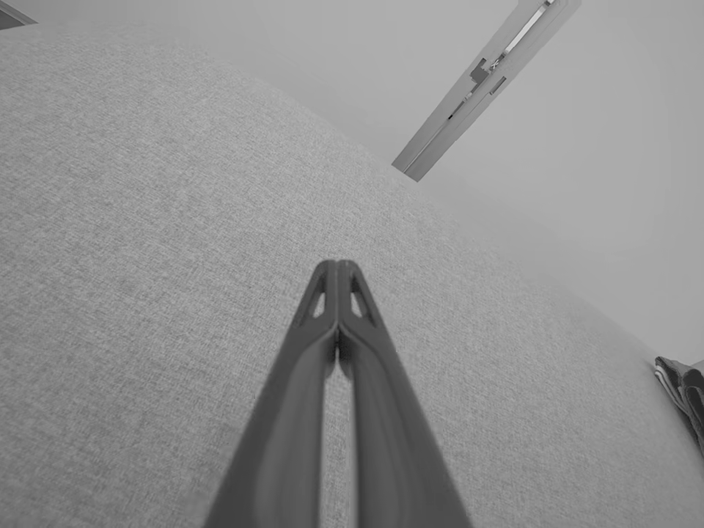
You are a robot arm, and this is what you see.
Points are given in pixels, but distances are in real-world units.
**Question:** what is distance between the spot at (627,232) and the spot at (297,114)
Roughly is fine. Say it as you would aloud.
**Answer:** seven hundred seventy-five millimetres

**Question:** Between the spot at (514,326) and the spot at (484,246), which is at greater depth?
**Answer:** the spot at (484,246)

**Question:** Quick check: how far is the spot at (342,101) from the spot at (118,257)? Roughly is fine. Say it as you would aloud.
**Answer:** six hundred twenty-six millimetres

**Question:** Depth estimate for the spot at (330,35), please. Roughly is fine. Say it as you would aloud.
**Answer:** six hundred twenty-eight millimetres

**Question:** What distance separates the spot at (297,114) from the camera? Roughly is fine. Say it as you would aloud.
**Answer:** three hundred eighty-three millimetres

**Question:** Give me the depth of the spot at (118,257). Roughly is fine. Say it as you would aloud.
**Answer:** one hundred seventy-one millimetres

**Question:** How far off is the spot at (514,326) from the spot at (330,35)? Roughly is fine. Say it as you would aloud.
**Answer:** five hundred eighty-six millimetres

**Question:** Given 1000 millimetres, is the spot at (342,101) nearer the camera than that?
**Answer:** yes

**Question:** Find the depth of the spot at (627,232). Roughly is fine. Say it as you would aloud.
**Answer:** seven hundred ninety-one millimetres

